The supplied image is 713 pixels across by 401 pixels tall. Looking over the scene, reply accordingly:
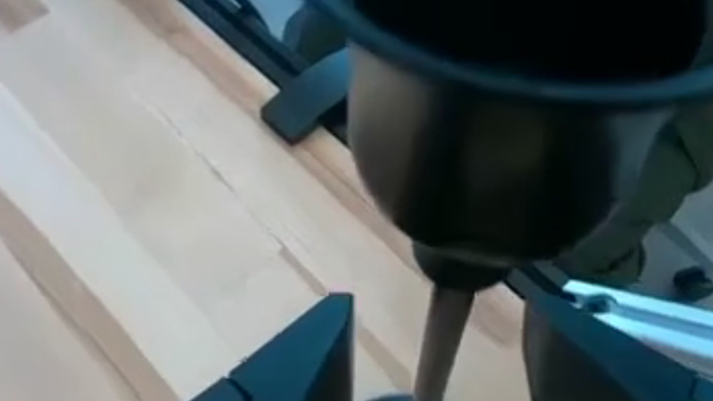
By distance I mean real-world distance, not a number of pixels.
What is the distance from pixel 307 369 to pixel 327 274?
0.200m

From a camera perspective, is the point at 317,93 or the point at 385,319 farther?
the point at 317,93

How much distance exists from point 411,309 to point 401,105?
0.682 ft

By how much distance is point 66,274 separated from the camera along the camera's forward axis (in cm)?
28.3

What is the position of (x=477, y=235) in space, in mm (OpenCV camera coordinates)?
(14, 4, 79)

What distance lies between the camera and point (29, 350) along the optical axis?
266 millimetres

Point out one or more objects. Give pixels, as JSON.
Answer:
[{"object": "black candle stick holder", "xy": [545, 62]}]

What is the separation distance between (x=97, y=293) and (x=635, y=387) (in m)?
0.249

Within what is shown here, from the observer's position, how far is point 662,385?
0.070m

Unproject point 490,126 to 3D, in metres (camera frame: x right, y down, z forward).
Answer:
(0.013, -0.007, 0.062)

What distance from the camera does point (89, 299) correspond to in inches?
10.88

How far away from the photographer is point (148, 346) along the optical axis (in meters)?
0.265

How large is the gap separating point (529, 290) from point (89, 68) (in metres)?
0.241

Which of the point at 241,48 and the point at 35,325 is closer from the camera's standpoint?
the point at 35,325

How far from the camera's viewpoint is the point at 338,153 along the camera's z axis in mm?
308

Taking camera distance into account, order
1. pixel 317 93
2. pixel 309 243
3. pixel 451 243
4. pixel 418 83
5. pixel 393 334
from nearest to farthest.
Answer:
1. pixel 418 83
2. pixel 451 243
3. pixel 393 334
4. pixel 309 243
5. pixel 317 93

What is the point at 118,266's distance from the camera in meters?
0.283

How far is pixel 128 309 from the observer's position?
0.273 metres
